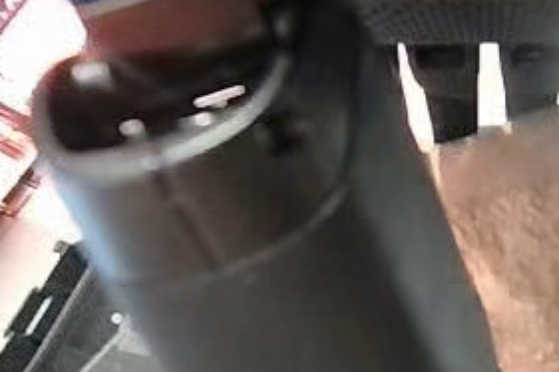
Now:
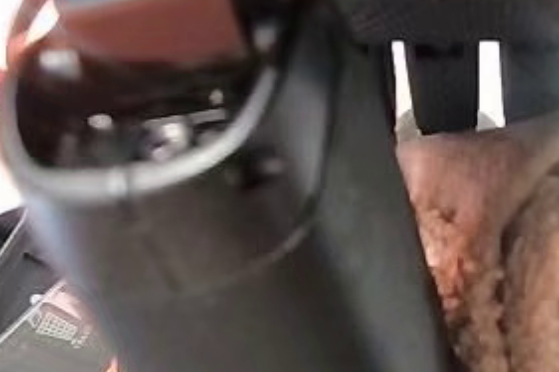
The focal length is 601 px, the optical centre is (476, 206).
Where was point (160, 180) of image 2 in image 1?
moved
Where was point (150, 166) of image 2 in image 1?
moved
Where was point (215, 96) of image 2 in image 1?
moved
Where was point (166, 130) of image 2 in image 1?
moved
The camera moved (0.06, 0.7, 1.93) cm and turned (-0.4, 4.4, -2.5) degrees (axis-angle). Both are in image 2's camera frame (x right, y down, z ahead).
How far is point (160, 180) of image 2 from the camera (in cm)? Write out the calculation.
In image 1: it moved, so can't triangulate
Estimated depth ≈ 5.3 cm
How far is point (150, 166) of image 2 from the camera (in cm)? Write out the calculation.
In image 1: it moved, so can't triangulate
Estimated depth ≈ 5.4 cm
